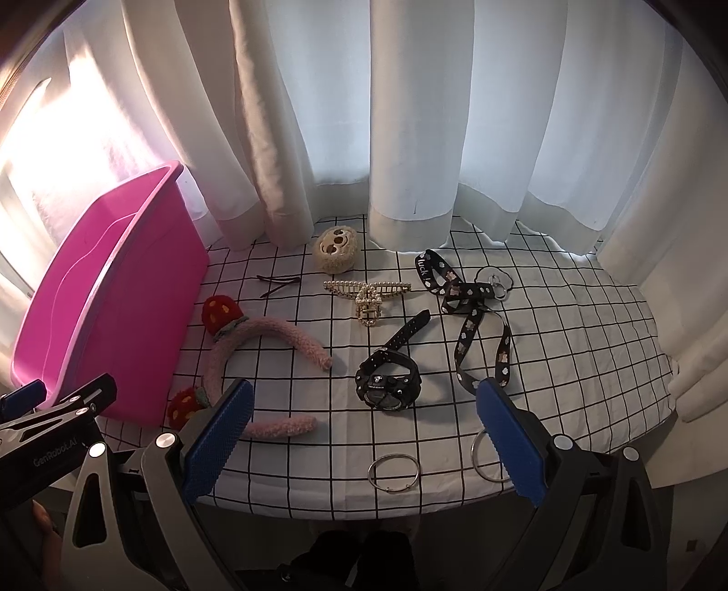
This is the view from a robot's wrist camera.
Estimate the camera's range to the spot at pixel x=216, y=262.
Roughly 0.426 m.
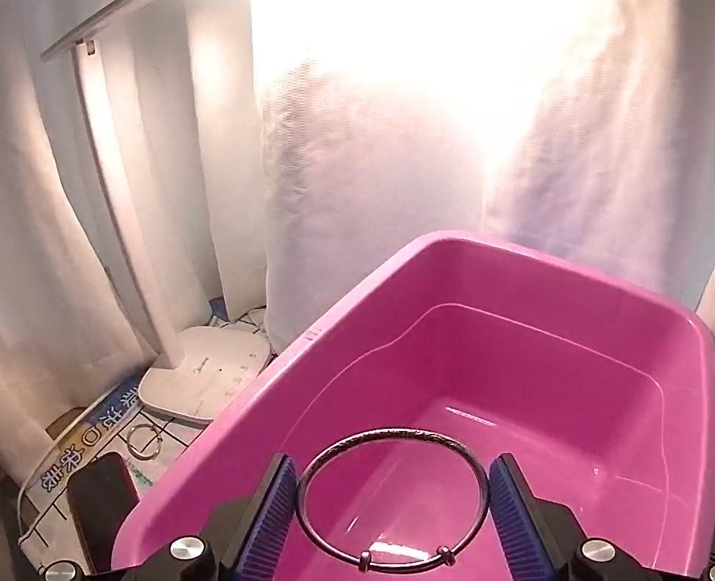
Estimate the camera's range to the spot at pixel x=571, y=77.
Roughly 0.251 m.
